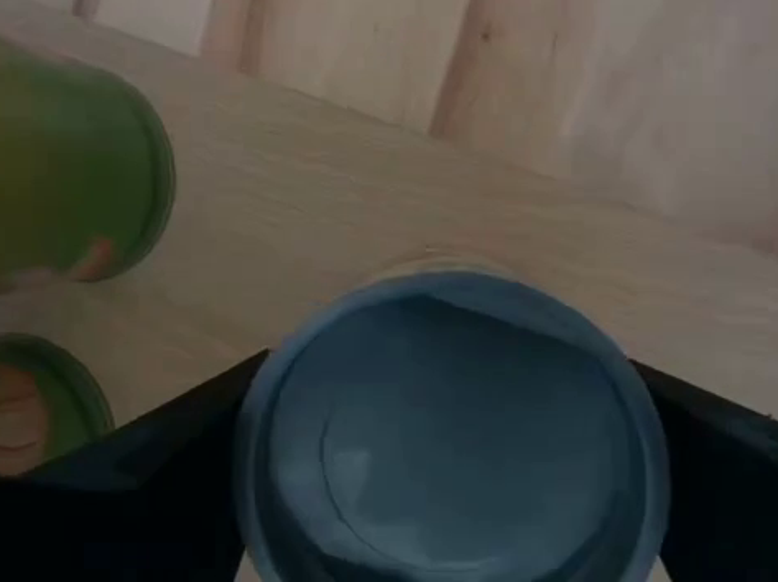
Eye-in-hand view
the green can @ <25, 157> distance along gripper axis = 0.013m
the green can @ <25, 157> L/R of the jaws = left
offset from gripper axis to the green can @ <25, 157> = 0.087m left; 0.045m up
